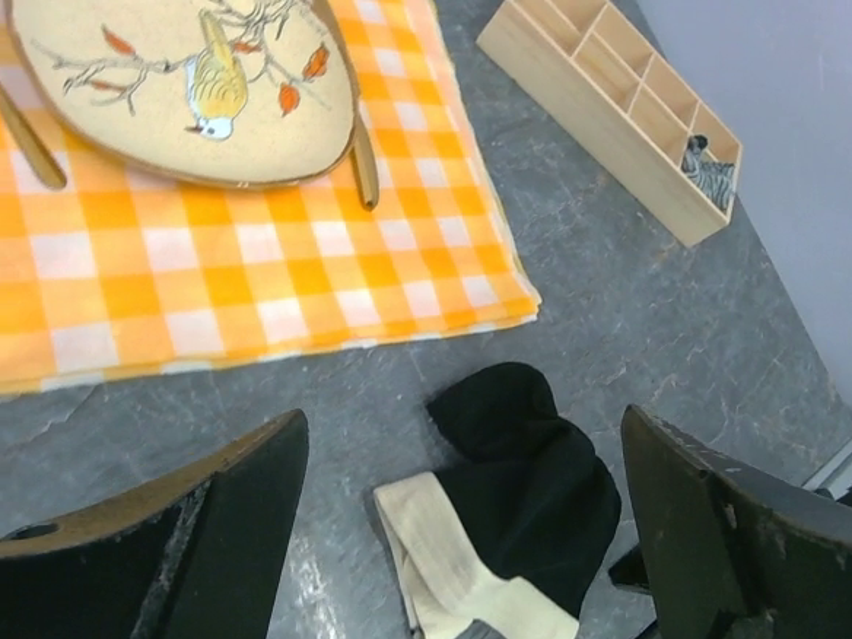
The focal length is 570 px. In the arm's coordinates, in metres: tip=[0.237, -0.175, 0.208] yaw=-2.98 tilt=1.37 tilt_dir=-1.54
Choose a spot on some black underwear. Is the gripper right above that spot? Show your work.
Black underwear: at (528, 489)
Going straight down, the gripper lands at: (273, 528)
Gap right in the image ≈ 0.147 m
Gap up in the image ≈ 0.032 m
Image right, in the arm's axes = (cos(yaw), sin(yaw)) = (cos(-2.98), sin(-2.98)) = (-0.987, -0.161)
Image up, in the arm's axes = (-sin(yaw), cos(yaw)) = (0.161, -0.987)
Move = gap right * image right + gap up * image up = 0.147 * (-0.987, -0.161) + 0.032 * (0.161, -0.987) = (-0.140, -0.055) m
Target = tip + move = (0.237, -0.175) + (-0.140, -0.055) = (0.097, -0.230) m
Length of the move = sqrt((-0.140)^2 + (-0.055)^2) = 0.150 m
Lined up (within 0.02 m)? 0.150 >= 0.02, so no
